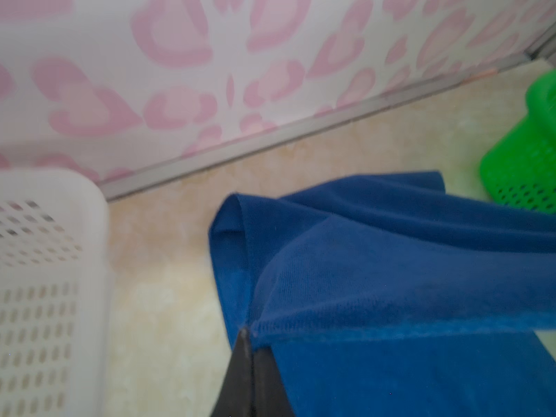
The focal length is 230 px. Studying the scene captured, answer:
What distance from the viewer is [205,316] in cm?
20.8

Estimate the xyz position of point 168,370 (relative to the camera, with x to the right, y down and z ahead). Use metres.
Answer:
(-0.093, 0.128, 0.187)

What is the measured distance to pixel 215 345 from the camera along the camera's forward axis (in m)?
0.201

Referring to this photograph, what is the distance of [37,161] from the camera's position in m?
0.194

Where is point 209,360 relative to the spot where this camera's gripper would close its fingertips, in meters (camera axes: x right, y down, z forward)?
(-0.048, 0.072, 0.103)

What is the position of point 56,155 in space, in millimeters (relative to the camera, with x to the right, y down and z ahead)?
(-213, -48, 200)

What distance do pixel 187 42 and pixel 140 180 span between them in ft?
0.483

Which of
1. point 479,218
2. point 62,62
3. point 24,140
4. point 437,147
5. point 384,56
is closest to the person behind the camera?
point 62,62

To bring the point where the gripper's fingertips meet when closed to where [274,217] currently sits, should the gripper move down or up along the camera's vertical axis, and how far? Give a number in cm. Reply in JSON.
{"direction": "up", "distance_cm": 4.2}

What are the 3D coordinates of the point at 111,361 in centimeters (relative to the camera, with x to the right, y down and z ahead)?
(-14.0, 12.0, 18.1)

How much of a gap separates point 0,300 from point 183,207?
0.168 meters

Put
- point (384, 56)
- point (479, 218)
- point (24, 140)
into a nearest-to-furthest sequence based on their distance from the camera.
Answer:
point (24, 140)
point (479, 218)
point (384, 56)

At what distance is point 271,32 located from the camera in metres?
0.210

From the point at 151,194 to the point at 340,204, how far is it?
0.666 ft

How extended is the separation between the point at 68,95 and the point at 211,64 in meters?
0.118

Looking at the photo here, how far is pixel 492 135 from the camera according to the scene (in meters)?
0.360

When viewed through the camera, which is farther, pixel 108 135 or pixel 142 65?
pixel 108 135

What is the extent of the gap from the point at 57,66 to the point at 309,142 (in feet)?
0.817

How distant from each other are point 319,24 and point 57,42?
0.214 m

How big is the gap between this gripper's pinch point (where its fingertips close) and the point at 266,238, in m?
0.139

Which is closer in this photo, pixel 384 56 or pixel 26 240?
pixel 26 240

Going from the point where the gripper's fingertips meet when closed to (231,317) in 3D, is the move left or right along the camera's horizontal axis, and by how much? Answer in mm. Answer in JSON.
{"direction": "left", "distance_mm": 31}

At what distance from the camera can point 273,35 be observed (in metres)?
0.214

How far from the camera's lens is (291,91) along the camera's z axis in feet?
0.929

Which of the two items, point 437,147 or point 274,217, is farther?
point 437,147

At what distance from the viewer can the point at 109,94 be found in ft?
0.593

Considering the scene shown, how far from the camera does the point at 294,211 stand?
243 millimetres
